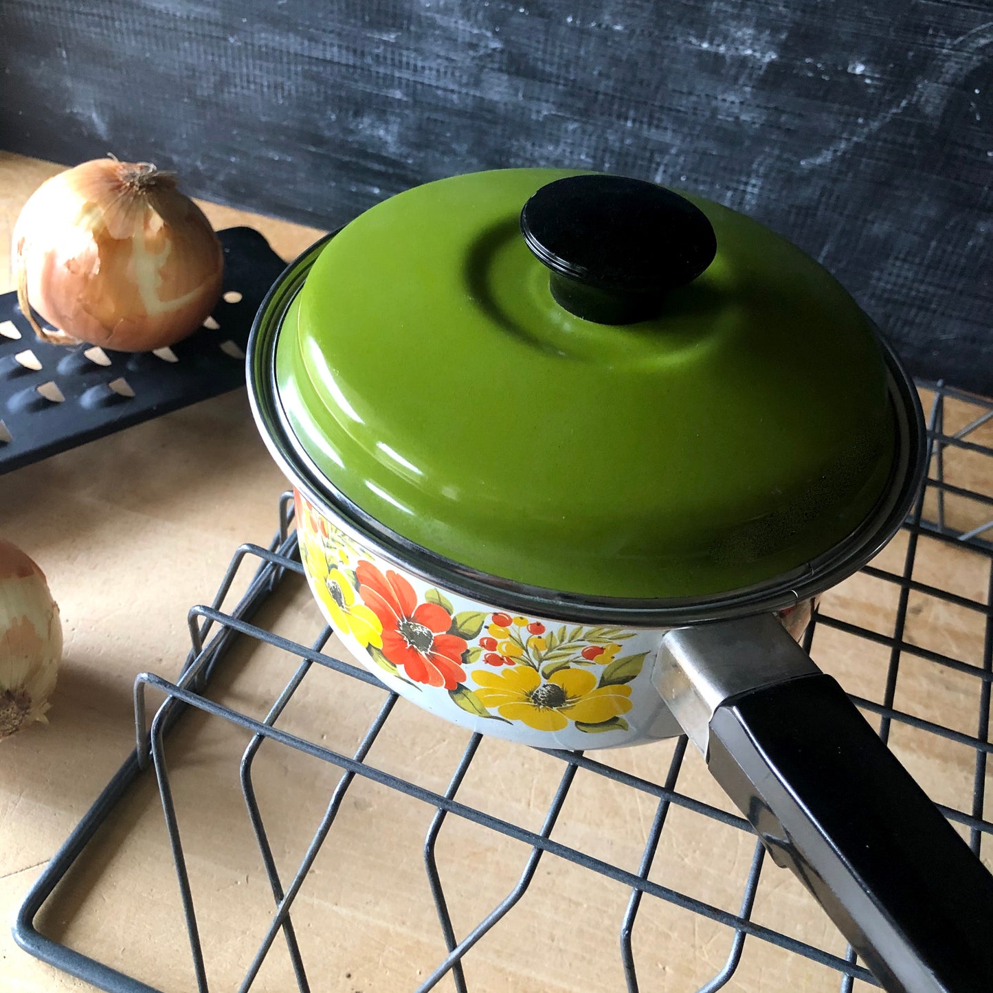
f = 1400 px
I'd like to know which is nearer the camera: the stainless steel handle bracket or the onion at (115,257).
Going with the stainless steel handle bracket.

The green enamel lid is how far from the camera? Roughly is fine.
About 35 cm.

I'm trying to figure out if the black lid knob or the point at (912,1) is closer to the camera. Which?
The black lid knob sits closer.

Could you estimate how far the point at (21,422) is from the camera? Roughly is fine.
Close to 55 cm.

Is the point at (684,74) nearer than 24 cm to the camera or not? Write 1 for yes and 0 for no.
0

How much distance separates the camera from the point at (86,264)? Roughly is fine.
About 55 cm from the camera.

